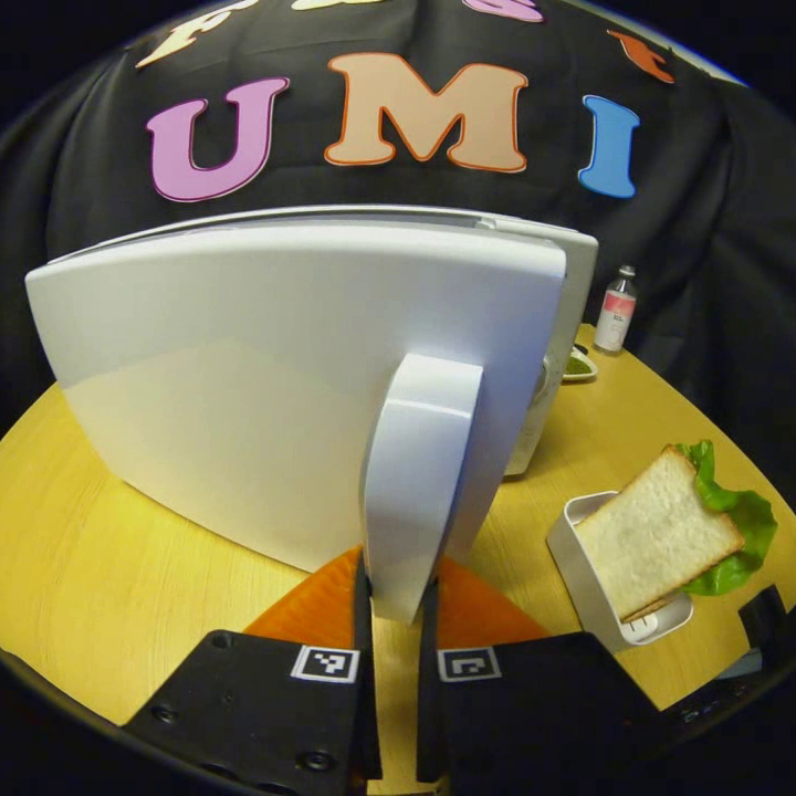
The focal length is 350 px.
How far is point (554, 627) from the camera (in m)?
0.187
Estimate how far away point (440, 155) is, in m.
0.443
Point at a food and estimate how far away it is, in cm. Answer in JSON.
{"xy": [679, 534], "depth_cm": 15.7}
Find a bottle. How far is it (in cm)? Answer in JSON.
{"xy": [619, 300], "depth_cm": 49.1}
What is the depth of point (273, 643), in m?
0.063
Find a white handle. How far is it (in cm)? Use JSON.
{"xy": [428, 410], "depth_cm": 7.4}
